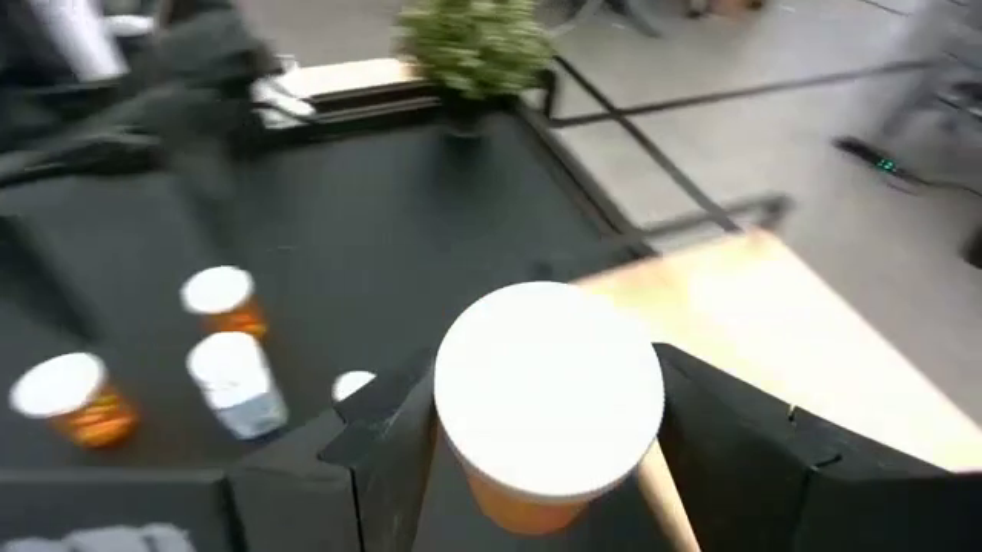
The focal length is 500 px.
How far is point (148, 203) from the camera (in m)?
0.541
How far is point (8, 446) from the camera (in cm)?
36.9
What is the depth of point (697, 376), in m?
0.086
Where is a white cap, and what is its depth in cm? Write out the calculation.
Pixel: (547, 384)
Edges: (449, 328), (645, 450)
Size in the image = sqrt((645 - 449)**2 + (450 - 328)**2) = 231 px
Actual size ~ 4.3 cm
Depth = focal length * actual size / size in the image = 500 * 4.3 / 231 = 9.3 cm
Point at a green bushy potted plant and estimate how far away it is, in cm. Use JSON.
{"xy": [476, 43], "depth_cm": 52.1}
